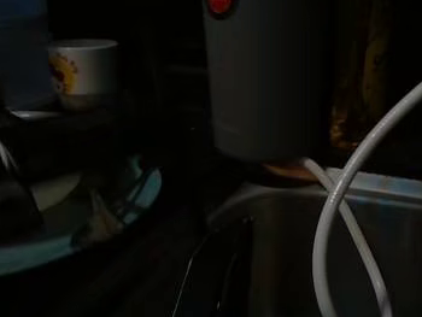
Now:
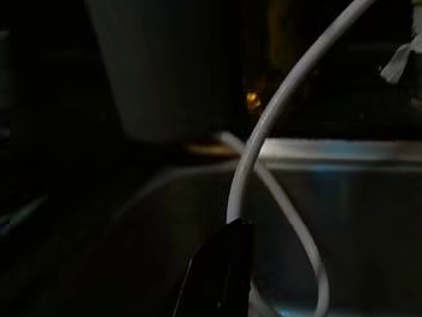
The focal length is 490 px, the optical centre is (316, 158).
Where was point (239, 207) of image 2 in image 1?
[326, 237]
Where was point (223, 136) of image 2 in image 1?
[306, 162]
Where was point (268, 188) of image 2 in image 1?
[342, 217]
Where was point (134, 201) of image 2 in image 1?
[220, 212]
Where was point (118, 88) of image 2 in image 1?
[219, 106]
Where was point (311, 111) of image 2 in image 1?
[389, 148]
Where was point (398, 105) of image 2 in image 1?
out of view
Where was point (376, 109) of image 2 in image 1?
out of view
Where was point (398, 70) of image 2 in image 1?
out of view
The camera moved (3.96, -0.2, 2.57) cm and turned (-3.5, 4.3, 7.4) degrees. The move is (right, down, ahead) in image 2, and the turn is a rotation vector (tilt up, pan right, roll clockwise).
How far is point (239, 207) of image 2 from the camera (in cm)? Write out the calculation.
In image 1: (326, 237)
Lens distortion: small
With the camera's turn undone = (326, 237) rotated by (3.5, -4.3, -7.4) degrees = (297, 207)
Shift in x = 297 - 239 = 58 px
Pixels from centre = 297 - 316 = -19 px
Depth = (focal length × move right - pixels from centre × move ahead) / shift = (490 × 3.96 - (-19) × 2.57) / 58 = (1940.4 - (-48.83)) / 58 = 1989.23 / 58 = 34.3 cm
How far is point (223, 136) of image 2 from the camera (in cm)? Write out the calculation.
In image 1: (306, 162)
Lens distortion: small
With the camera's turn undone = (306, 162) rotated by (3.5, -4.3, -7.4) degrees = (268, 136)
Shift in x = 268 - 223 = 45 px
Pixels from centre = 268 - 316 = -48 px
Depth = (focal length × move right - pixels from centre × move ahead) / shift = (490 × 3.96 - (-48) × 2.57) / 45 = (1940.4 - (-123.36)) / 45 = 2063.76 / 45 = 45.9 cm
